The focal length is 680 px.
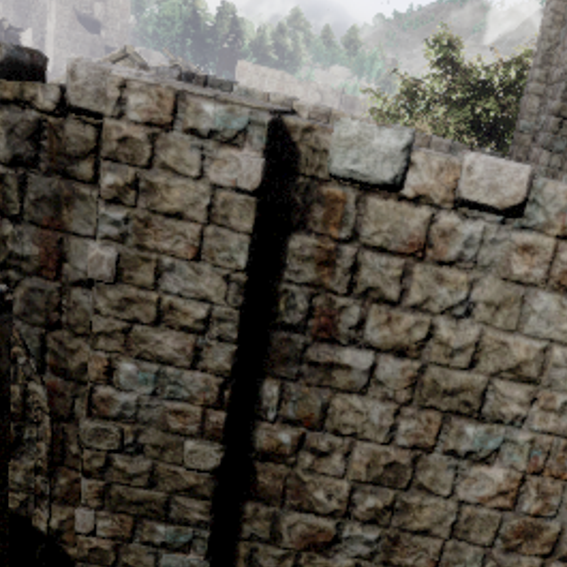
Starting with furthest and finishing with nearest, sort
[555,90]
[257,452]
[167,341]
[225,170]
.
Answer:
[555,90] → [257,452] → [167,341] → [225,170]

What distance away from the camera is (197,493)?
6751 mm

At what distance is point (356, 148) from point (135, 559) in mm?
4594

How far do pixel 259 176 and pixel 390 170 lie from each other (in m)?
1.11

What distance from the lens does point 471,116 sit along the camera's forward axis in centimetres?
2680

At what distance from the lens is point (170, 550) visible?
274 inches

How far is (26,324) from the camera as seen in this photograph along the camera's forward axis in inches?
277

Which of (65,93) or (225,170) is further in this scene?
(65,93)

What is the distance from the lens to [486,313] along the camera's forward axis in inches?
245

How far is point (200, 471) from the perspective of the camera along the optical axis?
666 cm

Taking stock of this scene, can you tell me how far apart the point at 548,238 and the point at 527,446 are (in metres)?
2.08

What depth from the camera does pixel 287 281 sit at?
21.3 ft

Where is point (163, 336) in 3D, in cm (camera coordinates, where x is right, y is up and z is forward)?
(-103, -51, 645)

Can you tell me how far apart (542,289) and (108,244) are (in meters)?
3.85

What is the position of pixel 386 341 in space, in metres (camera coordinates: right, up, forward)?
(0.98, -0.55, 6.45)

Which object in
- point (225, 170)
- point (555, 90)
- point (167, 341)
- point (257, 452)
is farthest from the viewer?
point (555, 90)

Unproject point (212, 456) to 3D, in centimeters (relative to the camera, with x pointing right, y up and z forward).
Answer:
(-65, -166, 657)

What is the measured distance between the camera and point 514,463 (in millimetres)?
6497

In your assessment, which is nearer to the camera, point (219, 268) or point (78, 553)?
point (219, 268)

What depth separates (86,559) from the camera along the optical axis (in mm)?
7136

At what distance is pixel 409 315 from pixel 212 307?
1777 millimetres

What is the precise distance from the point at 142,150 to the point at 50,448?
3190 millimetres

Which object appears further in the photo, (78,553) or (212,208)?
(78,553)
